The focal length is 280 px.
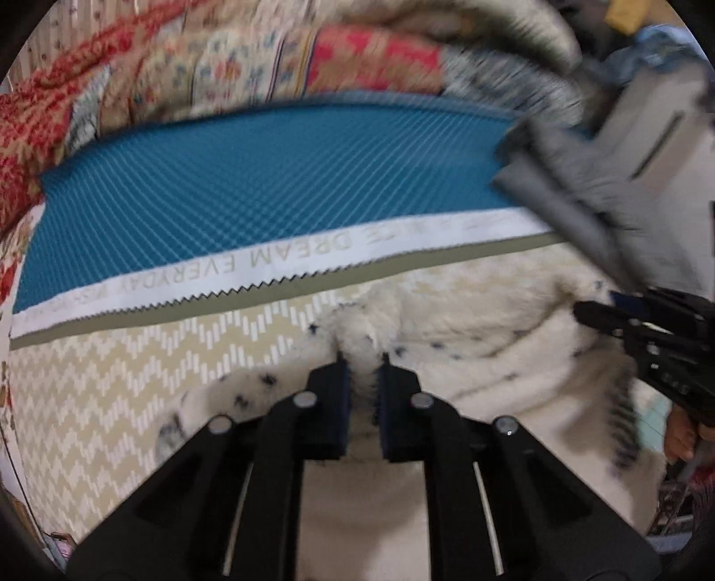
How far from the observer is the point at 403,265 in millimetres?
261

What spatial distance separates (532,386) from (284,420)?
0.559 ft

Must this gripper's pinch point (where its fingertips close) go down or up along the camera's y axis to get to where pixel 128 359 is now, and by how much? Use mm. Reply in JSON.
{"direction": "down", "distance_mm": 37}

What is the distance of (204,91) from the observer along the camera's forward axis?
284 millimetres

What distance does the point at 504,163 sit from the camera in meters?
0.361

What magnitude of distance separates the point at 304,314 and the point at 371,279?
6.8 centimetres

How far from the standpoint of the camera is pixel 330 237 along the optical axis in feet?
0.877

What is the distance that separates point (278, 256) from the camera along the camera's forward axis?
9.95 inches

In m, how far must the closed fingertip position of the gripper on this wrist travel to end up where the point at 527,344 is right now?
0.121

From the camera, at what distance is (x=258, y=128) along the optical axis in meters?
0.336

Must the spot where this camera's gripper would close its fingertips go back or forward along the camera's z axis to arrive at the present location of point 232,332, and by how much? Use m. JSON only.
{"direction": "forward", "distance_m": 0.086}

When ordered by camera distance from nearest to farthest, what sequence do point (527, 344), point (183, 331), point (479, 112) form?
point (527, 344), point (183, 331), point (479, 112)

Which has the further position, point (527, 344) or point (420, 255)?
point (420, 255)

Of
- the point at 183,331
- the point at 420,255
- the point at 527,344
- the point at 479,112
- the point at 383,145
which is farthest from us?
the point at 479,112

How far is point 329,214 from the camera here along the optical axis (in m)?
0.280

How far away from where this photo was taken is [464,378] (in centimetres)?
15.7

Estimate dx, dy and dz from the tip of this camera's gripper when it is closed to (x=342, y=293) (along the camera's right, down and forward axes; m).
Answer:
(-0.015, -0.026, 0.112)

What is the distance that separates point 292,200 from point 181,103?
267 mm

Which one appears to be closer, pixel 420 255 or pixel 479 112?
pixel 420 255

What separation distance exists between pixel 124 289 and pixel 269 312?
17.3 cm

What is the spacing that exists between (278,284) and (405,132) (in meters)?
0.293

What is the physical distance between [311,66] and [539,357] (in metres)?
0.447

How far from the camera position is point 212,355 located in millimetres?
205

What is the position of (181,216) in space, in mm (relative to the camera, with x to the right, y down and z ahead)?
(-205, -77, 260)

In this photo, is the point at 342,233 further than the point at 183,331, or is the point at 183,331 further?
the point at 342,233

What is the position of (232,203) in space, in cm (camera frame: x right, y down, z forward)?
(-14.3, -8.9, 27.5)

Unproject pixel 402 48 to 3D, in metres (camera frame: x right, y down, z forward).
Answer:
(0.069, -0.393, 0.332)
